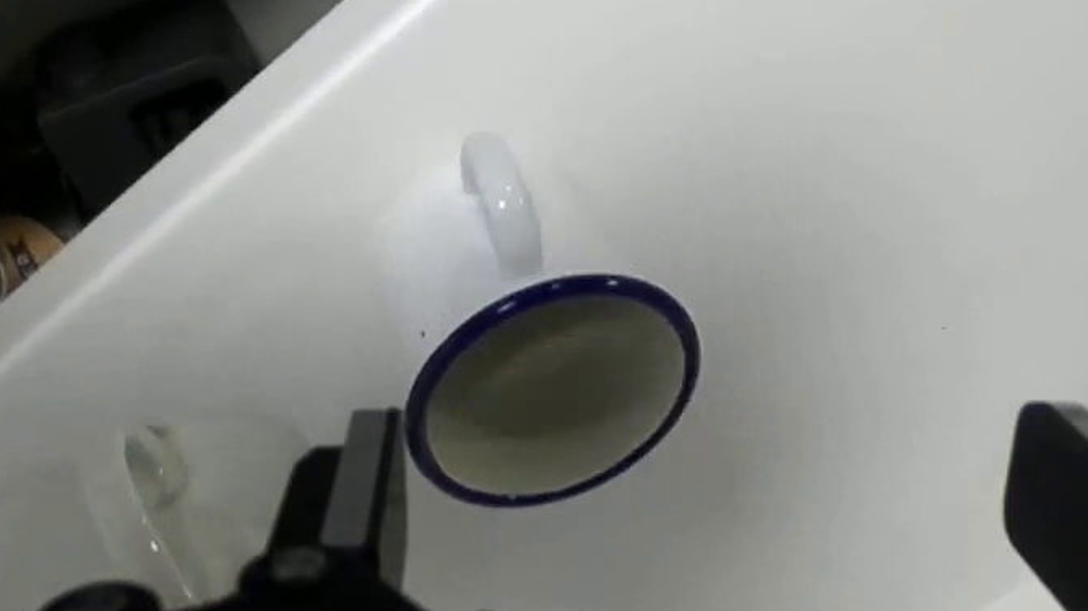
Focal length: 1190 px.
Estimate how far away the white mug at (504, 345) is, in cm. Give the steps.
Actual size ≈ 11.0 cm
Endpoints: (380, 232), (633, 463)
Apparent size = √((633 − 380)² + (463 − 232)²) = 343 px
Distance = focal length × actual size / apparent size = 1190 × 11.0 / 343 = 38.2 cm
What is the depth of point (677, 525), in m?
0.537
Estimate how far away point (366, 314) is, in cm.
40.4
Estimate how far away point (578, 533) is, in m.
0.517
